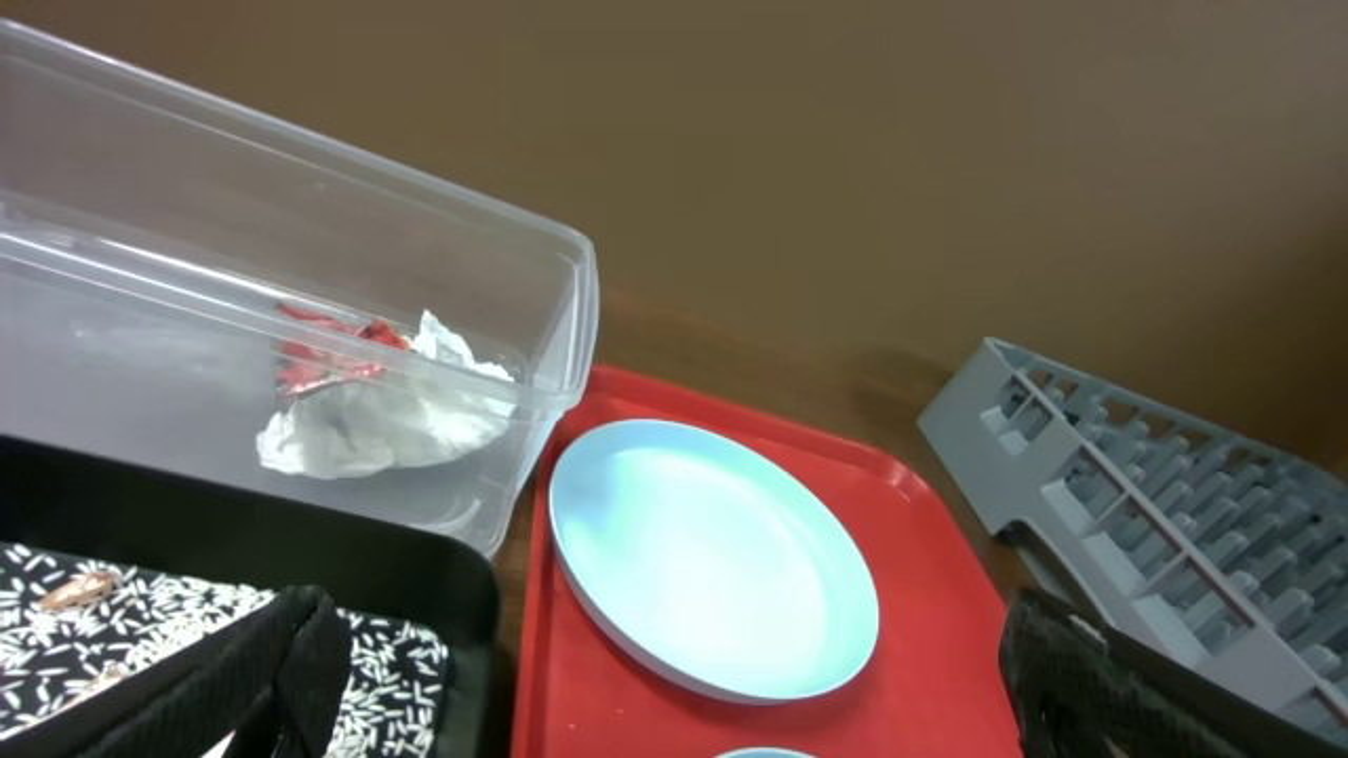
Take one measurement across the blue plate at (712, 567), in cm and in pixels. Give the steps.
Physical span ≈ 18.0 cm
Edges: (556, 468), (865, 661)
Span in the image = √((865 - 556)² + (661 - 468)²) = 364 px
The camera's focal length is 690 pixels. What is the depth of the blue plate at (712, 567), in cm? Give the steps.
Depth = focal length · physical span / span in the image = 690 · 18.0 / 364 = 34.1 cm
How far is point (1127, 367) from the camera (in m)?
0.737
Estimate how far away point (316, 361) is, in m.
0.271
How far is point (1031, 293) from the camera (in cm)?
67.4
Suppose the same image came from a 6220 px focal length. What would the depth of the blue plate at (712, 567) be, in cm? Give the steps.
Depth = focal length · physical span / span in the image = 6220 · 18.0 / 364 = 307.6 cm
